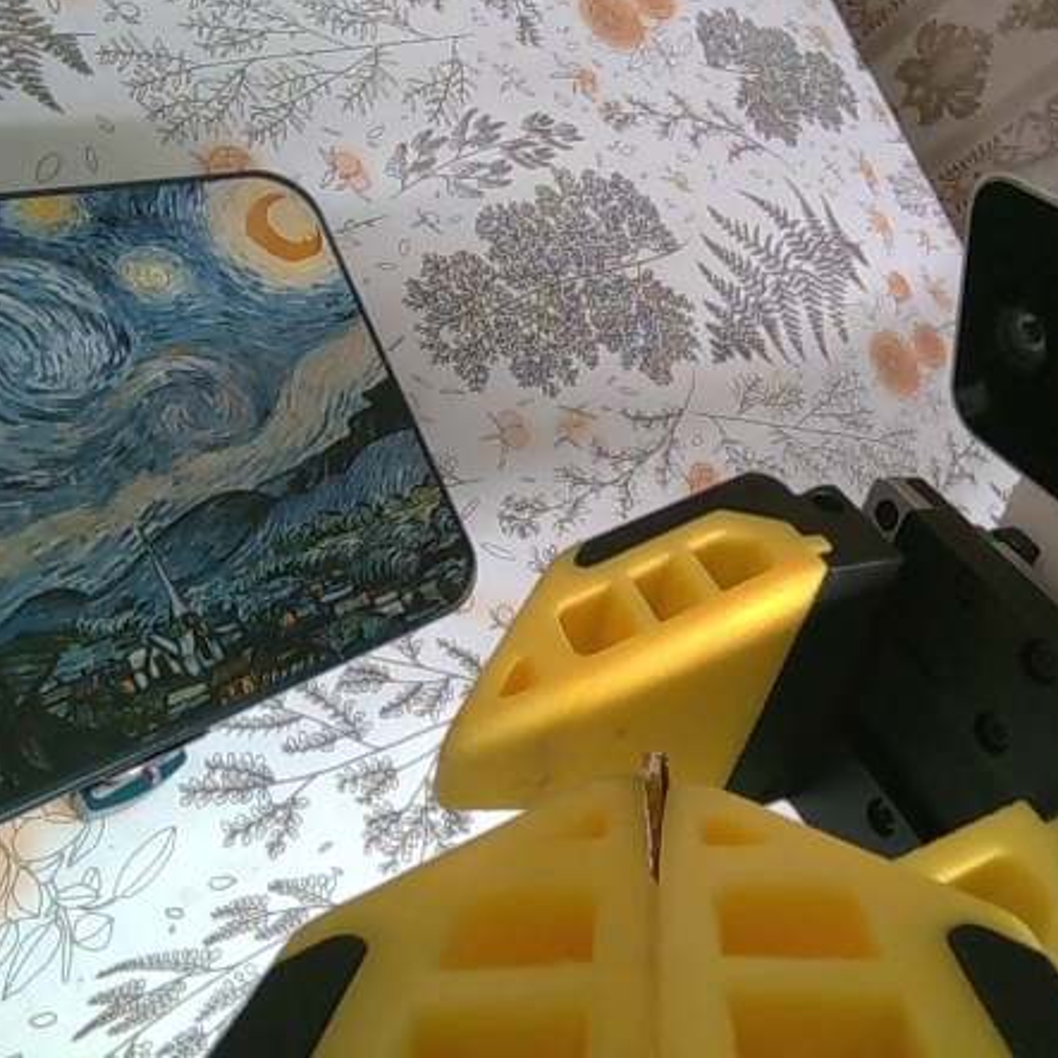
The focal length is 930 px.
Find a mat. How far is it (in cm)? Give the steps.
Pixel: (106, 462)
Edge pixels: (123, 187), (173, 746)
Span in the image = √((173 - 123)² + (746 - 187)²) = 561 px
Physical span ≈ 13.3 cm
Distance from the camera = focal length × physical span / span in the image = 930 × 13.3 / 561 = 22.0 cm
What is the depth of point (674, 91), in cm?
48.3
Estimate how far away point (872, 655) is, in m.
0.16
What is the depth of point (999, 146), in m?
0.62
